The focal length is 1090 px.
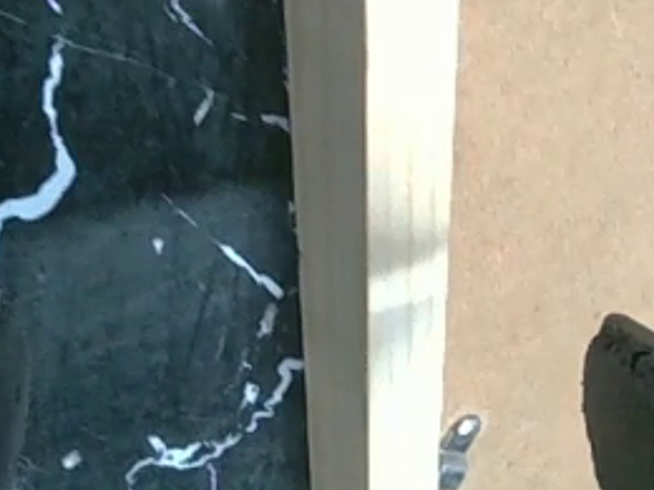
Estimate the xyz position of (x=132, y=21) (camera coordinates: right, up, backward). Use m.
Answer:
(-0.025, 0.029, -0.138)

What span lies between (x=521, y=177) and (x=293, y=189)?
0.130ft

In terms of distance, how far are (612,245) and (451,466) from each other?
52mm

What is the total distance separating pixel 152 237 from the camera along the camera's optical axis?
0.158m

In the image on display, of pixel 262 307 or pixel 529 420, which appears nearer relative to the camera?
pixel 262 307

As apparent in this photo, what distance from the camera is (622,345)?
0.441 feet

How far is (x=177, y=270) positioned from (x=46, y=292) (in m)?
0.020

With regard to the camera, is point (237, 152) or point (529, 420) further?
point (529, 420)

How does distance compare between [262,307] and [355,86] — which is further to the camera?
[262,307]

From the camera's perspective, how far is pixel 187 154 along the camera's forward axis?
0.153 meters

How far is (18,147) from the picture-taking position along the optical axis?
0.455 ft

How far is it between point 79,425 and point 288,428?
42 millimetres

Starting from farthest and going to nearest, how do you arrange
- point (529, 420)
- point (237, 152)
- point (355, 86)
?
point (529, 420) > point (237, 152) > point (355, 86)

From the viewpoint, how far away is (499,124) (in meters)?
0.170

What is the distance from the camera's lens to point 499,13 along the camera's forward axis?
0.517 ft

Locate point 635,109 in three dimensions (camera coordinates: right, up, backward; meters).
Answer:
(0.053, 0.023, -0.186)

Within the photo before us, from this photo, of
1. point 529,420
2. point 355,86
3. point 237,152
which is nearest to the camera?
point 355,86

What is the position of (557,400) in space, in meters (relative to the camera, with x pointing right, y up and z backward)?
(0.046, -0.031, -0.221)

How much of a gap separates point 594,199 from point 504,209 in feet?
0.070

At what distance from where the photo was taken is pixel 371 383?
16.1 cm

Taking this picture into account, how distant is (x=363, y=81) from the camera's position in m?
0.129

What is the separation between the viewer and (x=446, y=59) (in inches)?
5.24
